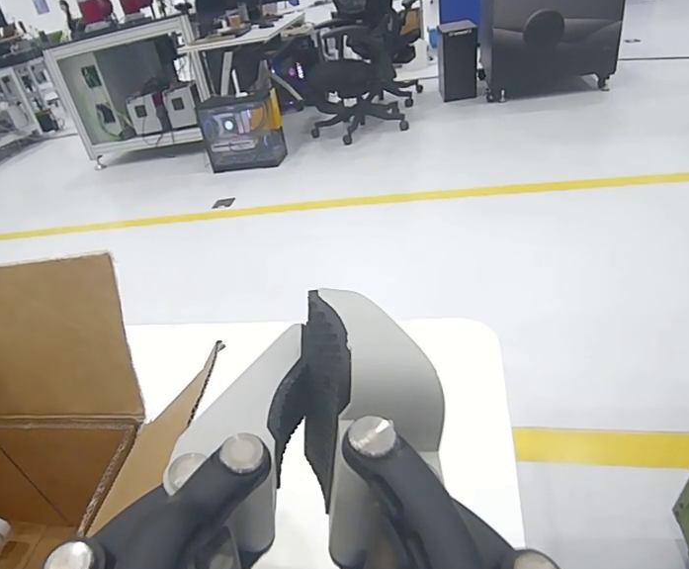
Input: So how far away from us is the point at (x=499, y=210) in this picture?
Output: Around 216.9 cm.
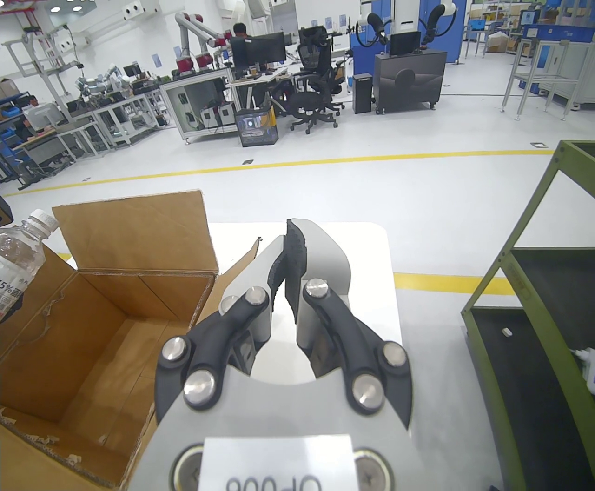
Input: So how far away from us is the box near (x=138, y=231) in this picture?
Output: Around 33.1 cm.
